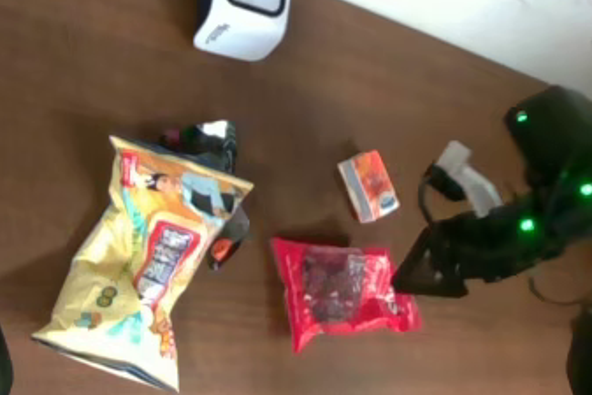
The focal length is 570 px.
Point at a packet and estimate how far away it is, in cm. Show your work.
Position in the image: (176, 197)
Opposite edges: (103, 369), (180, 158)
Size in the image = √((180 − 103)² + (369 − 158)²) = 225 px
Physical size ≈ 17.3 cm
Depth = focal length × physical size ÷ size in the image = 570 × 17.3 ÷ 225 = 43.8 cm
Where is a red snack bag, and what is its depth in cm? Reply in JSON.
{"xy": [339, 299], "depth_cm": 57.4}
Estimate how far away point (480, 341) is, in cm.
72.3
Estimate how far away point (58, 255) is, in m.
0.467
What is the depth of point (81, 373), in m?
0.451
